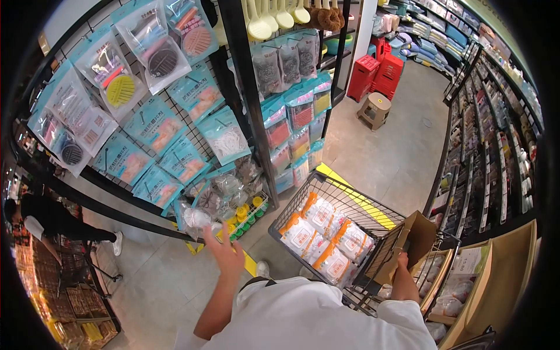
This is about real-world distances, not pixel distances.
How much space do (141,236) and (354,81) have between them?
278.9 cm

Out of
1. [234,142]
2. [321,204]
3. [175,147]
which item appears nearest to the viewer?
[175,147]

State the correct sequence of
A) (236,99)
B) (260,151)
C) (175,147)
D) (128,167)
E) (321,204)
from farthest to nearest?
(321,204) → (260,151) → (236,99) → (175,147) → (128,167)

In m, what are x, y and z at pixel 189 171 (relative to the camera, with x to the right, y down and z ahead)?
(-0.298, -0.007, 0.580)

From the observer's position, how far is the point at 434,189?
4.224ft

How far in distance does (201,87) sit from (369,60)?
193.5 cm

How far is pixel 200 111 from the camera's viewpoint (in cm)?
47.5

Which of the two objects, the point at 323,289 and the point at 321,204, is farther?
the point at 321,204

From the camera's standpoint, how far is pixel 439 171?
132.7cm

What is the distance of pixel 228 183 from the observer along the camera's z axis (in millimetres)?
709

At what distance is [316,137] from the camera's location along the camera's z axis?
107.7 centimetres

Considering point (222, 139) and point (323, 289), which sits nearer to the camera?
point (323, 289)

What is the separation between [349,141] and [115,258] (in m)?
2.67

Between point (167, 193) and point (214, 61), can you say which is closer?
point (214, 61)

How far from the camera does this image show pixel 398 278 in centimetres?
40.3

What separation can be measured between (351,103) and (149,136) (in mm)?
2075

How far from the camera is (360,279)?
2.069 feet

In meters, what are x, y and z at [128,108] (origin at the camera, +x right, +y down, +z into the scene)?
(-0.314, -0.139, 0.270)

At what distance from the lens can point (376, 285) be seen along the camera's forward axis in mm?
615

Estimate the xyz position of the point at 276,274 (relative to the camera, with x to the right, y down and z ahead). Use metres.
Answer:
(0.011, 0.768, 1.209)

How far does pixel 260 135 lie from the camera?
2.056ft

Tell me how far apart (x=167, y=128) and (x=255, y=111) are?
0.27 metres

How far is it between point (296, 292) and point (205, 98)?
1.863 feet
